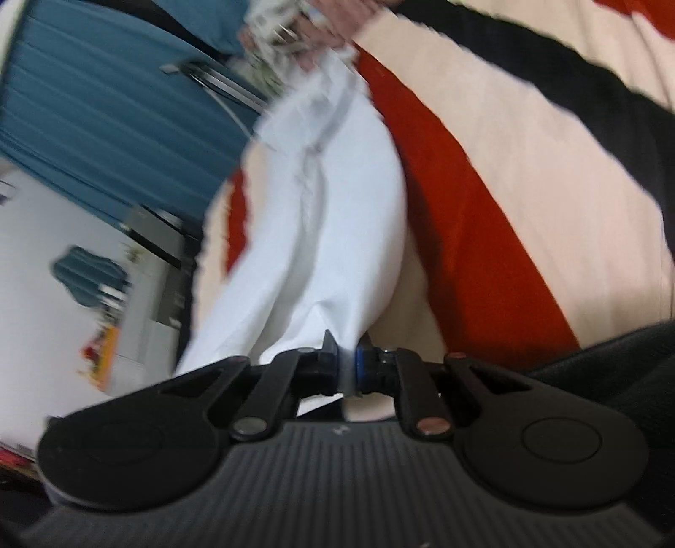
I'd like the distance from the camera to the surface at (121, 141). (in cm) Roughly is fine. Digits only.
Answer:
159
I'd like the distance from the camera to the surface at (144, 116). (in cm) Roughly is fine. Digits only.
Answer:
154
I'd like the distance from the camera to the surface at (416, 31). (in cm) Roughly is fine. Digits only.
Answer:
45
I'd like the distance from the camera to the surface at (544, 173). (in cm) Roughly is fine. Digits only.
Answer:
22
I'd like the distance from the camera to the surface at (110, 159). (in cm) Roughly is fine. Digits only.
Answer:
164
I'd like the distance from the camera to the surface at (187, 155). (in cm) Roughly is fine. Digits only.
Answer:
180
